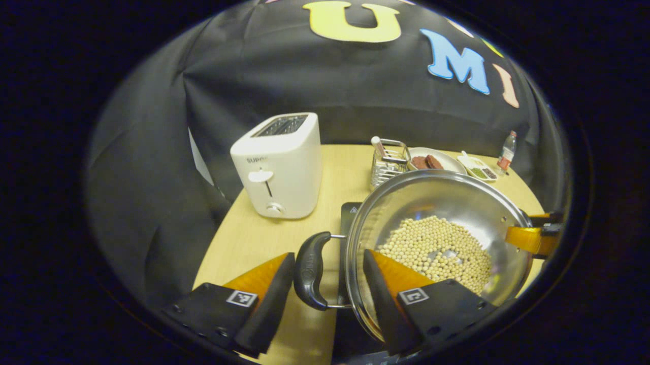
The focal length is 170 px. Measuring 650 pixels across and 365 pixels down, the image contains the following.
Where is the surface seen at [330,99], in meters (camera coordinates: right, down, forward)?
(0.015, -0.309, 0.457)

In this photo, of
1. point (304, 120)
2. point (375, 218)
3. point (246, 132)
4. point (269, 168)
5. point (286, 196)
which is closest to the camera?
point (375, 218)

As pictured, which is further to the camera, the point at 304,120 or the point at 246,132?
the point at 246,132

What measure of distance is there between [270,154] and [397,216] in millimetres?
209

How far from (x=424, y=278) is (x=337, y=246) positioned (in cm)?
19.0

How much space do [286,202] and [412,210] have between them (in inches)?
8.33

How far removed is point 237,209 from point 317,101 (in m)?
0.430

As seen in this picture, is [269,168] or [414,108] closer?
[269,168]

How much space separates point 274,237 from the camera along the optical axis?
283mm

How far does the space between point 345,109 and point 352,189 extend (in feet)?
1.010

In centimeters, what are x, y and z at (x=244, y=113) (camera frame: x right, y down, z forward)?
(-28.5, -28.3, 46.7)

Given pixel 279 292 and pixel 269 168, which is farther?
pixel 269 168

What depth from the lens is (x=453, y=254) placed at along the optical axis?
167 millimetres

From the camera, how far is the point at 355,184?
40.8cm

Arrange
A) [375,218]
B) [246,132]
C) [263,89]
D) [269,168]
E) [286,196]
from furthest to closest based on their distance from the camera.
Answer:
[246,132], [263,89], [286,196], [269,168], [375,218]

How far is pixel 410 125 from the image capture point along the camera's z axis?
1.639 ft

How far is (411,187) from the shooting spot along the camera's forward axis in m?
0.207

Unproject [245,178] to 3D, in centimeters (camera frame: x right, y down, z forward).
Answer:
(-13.3, -1.2, 24.4)

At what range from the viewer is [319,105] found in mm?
472

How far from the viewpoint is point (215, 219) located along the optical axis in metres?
0.562

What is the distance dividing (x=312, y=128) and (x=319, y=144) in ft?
0.312

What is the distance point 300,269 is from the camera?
0.105 meters

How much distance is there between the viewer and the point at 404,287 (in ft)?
0.235
